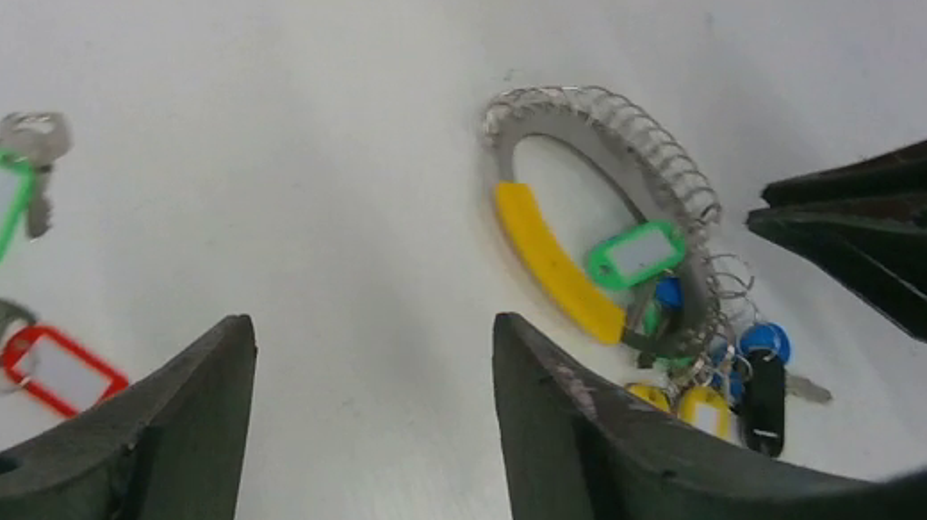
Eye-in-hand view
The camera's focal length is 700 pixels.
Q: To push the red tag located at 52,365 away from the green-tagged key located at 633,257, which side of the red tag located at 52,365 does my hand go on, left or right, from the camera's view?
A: right
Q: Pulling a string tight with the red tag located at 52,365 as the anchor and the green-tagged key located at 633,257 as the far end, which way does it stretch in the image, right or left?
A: right
